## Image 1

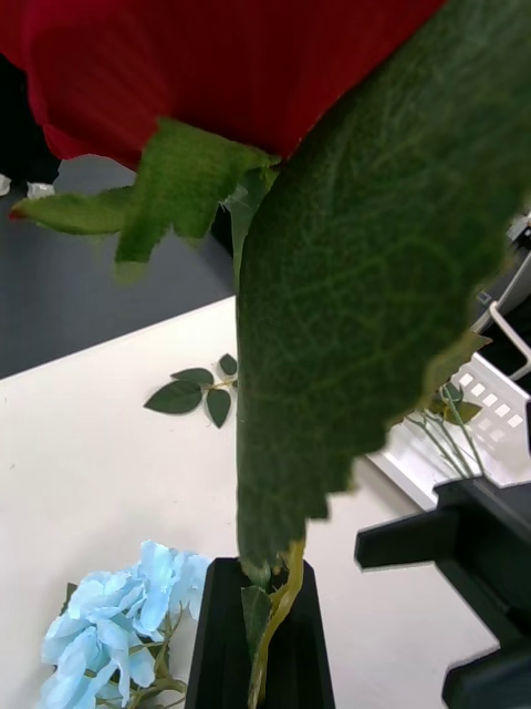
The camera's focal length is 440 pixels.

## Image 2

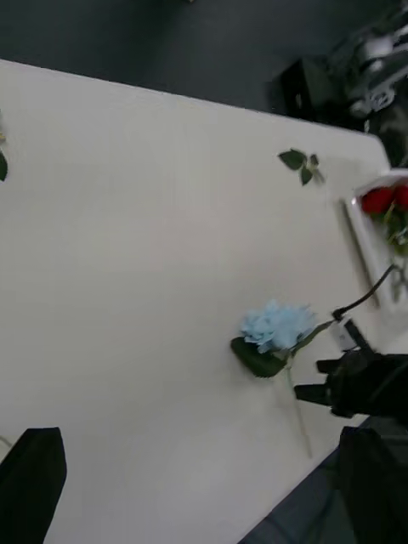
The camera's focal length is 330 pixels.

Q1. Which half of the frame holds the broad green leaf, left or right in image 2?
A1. right

